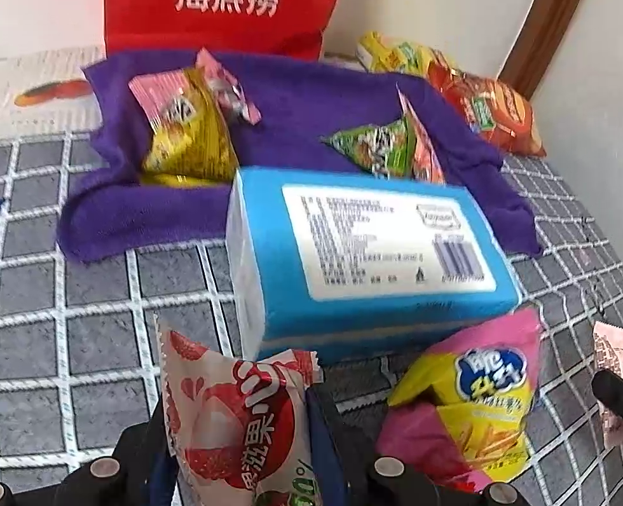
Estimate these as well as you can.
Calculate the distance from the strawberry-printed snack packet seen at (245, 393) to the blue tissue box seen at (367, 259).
Roughly 9.7 cm in a straight line.
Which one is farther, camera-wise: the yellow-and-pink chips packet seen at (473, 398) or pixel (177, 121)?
Probably pixel (177, 121).
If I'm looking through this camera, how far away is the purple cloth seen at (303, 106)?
Close to 35.9 cm.
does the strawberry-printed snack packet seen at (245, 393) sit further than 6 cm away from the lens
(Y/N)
Y
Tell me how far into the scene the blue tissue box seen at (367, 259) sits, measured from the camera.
The depth is 17.9 cm.
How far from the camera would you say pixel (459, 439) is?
It's 15.3 cm away.
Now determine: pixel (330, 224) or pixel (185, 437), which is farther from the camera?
Pixel (330, 224) is deeper.
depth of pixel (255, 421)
I'd estimate 10.1 cm.
